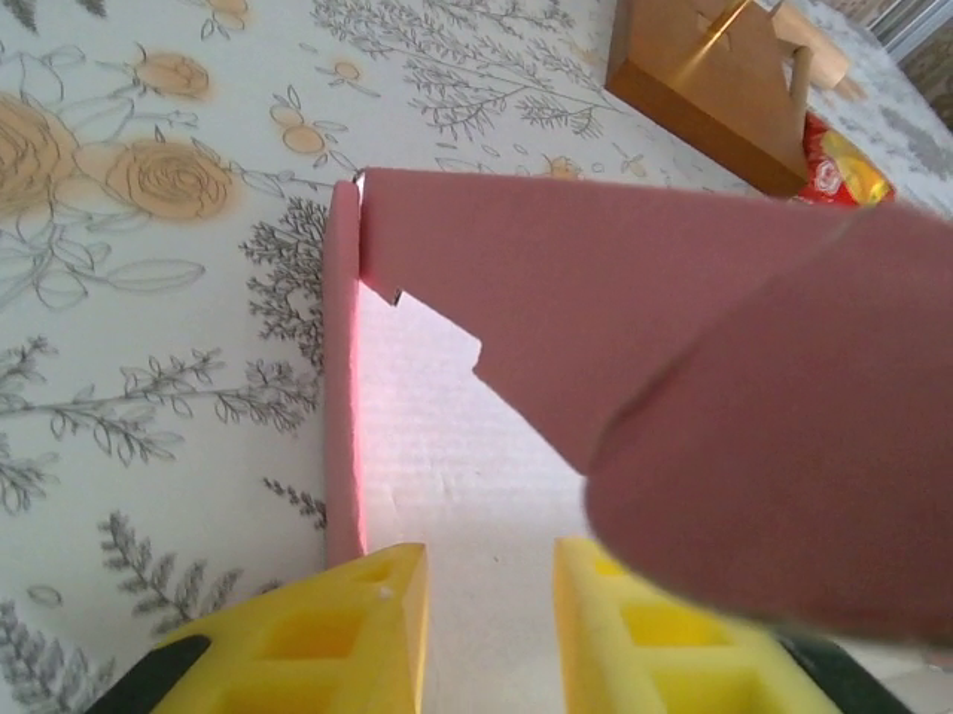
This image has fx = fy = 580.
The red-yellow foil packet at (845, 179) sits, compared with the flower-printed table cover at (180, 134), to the right in the photo.
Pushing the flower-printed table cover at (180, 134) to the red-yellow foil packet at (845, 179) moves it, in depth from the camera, farther
